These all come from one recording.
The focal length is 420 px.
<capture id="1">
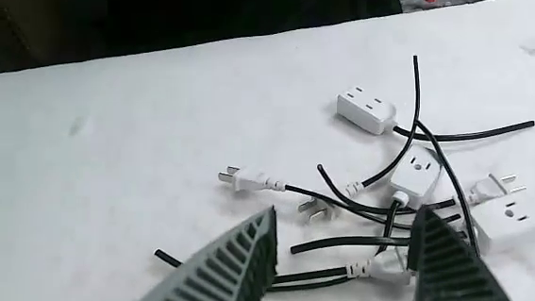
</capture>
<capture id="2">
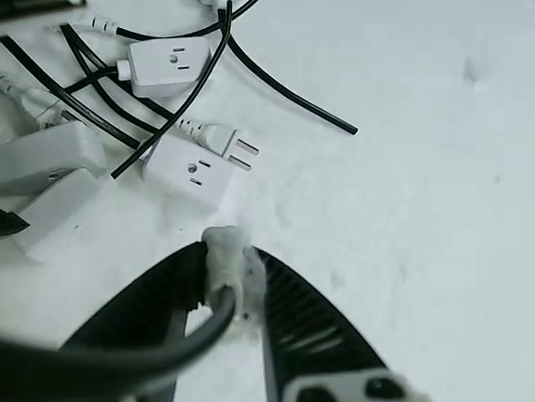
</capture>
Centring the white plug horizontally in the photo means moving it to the right.
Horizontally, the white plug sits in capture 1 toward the right.
